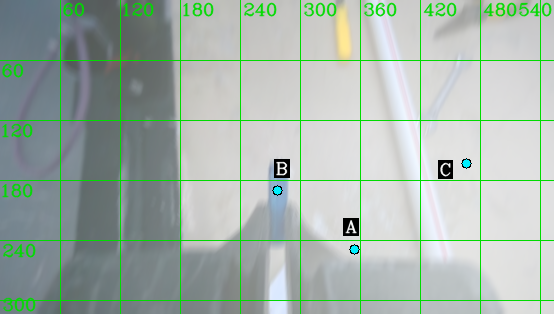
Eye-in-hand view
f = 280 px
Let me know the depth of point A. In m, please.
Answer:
As far as I can tell, point A is 0.283 metres from the camera.
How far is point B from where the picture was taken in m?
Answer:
In camera coordinates, point B has a depth of 0.142 metres.
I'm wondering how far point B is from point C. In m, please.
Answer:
The actual distance between point C and point B is close to 0.272 metres.
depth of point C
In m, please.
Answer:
Seen from the camera, point C lies at a depth of 0.315 metres.
